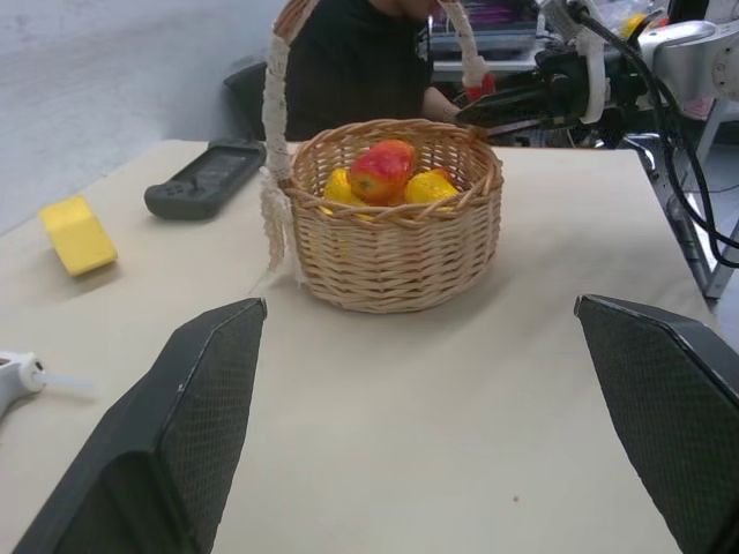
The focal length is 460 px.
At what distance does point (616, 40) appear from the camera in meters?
0.33

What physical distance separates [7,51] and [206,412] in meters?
0.75

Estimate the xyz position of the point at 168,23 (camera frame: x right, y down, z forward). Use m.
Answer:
(-0.358, -0.454, 0.797)

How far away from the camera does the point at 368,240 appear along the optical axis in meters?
0.34

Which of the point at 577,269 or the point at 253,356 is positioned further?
the point at 577,269

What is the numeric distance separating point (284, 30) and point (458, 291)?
0.24 meters

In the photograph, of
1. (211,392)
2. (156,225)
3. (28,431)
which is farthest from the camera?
(156,225)

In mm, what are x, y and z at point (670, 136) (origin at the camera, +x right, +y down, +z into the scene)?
(249, -118, 372)

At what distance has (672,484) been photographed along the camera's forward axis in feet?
0.23

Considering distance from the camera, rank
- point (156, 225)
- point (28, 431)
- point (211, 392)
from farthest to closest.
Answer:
point (156, 225) → point (28, 431) → point (211, 392)

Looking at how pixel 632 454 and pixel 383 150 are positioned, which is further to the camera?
pixel 383 150

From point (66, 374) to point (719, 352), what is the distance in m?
0.42

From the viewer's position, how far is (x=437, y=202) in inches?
12.98

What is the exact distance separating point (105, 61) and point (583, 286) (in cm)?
76.3

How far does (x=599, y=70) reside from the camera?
335mm

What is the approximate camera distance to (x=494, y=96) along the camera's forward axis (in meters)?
0.37

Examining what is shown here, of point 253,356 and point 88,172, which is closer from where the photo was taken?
point 253,356

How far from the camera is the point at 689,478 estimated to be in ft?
0.22

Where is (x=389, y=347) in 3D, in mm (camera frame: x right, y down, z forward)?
(16, 55, 361)

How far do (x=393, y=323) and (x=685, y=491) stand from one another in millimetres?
316

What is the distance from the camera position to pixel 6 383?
330 millimetres

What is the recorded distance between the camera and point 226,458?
0.07 m
